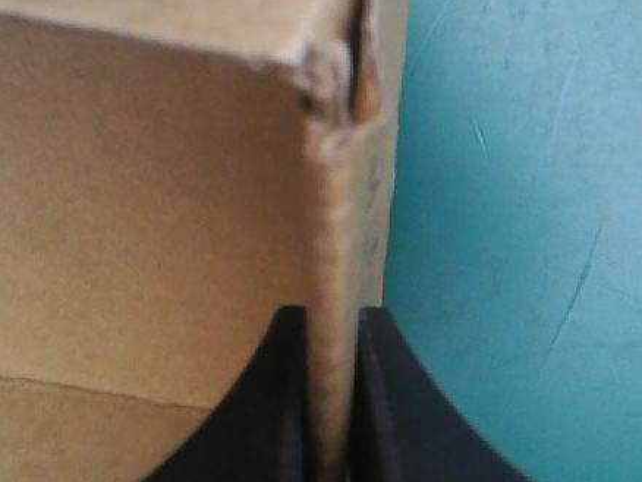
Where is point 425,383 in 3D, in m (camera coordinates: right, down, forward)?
(0.014, 0.018, 0.096)

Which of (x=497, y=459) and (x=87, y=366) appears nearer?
(x=497, y=459)

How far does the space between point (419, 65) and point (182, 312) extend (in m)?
0.102

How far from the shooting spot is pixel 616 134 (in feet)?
0.697

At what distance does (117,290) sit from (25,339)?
0.036 metres

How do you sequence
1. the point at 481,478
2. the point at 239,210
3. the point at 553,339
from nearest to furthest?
the point at 481,478, the point at 239,210, the point at 553,339

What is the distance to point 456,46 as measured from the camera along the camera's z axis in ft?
0.702

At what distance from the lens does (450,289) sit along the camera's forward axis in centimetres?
23.0

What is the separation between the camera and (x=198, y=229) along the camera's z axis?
7.86 inches

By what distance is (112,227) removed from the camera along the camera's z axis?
202 millimetres

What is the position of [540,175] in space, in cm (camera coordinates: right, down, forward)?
(6.6, -2.0, 21.8)

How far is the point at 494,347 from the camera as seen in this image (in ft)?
0.760

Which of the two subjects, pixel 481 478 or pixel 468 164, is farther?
pixel 468 164

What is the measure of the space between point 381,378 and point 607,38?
0.155m

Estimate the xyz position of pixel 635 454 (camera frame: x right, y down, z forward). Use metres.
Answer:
(0.097, 0.065, 0.231)

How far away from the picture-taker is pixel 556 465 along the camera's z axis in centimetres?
23.6

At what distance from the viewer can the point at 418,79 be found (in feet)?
0.715

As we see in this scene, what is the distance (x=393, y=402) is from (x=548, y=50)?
0.153m

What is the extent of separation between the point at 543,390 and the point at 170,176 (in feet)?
0.433

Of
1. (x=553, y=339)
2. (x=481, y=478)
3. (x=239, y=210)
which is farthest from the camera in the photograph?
(x=553, y=339)

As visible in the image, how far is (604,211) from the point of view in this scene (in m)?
0.218

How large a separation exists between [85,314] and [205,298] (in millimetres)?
37

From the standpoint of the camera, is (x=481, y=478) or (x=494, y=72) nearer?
(x=481, y=478)
